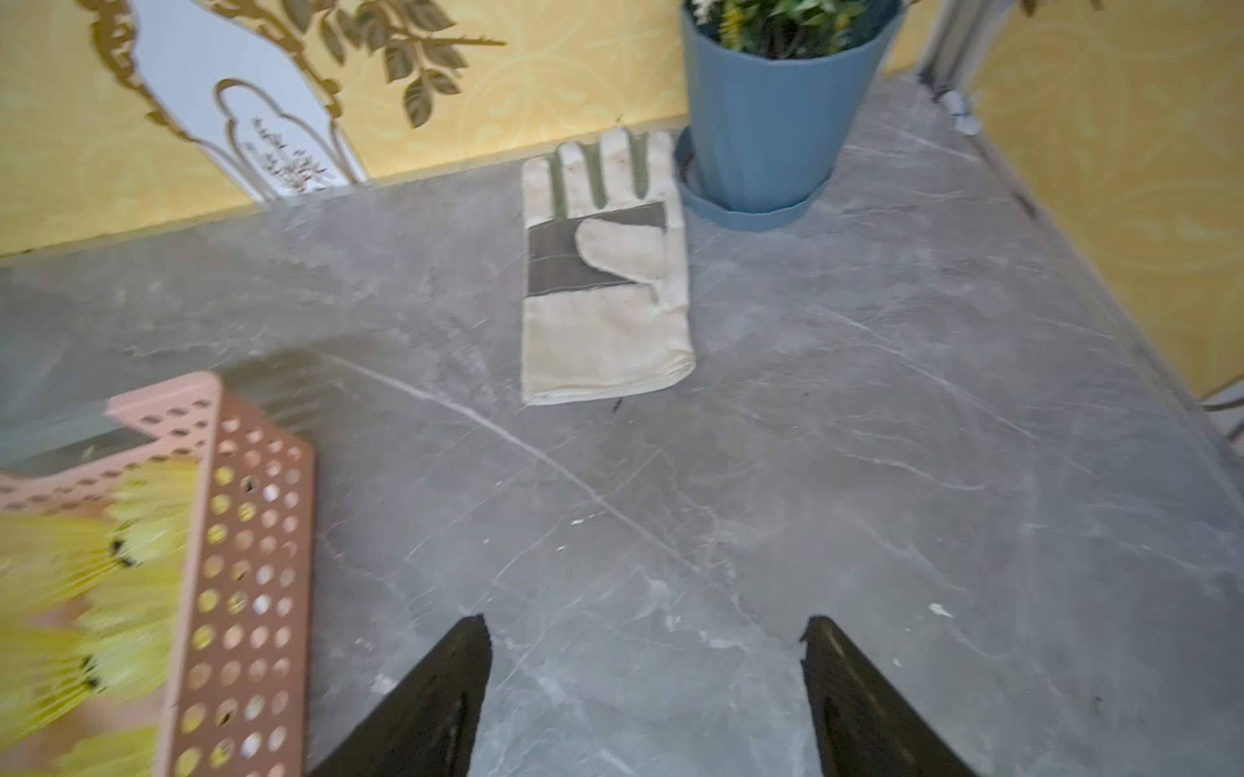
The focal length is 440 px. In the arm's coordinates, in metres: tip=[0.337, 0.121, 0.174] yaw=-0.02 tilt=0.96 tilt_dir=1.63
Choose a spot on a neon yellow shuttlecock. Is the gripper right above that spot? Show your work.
Neon yellow shuttlecock: at (118, 754)
Going straight down, the gripper lands at: (670, 643)
Offset right in the picture ≈ -0.294 m
Offset up in the picture ≈ -0.052 m
Picture right, in the arm's axes = (cos(yaw), sin(yaw)) = (cos(-0.02), sin(-0.02)) = (1.000, -0.020)
Picture up, in the arm's axes = (-sin(yaw), cos(yaw)) = (0.020, 1.000)
Move = offset right × picture right + offset up × picture up = -0.294 × (1.000, -0.020) + (-0.052) × (0.020, 1.000) = (-0.295, -0.046) m
New position = tip + move = (0.337, 0.121) + (-0.295, -0.046) = (0.042, 0.075) m
Length of the move = √((-0.295)² + (-0.046)²) = 0.299 m
Lined up (within 0.02 m)? 0.299 ≥ 0.02, so no
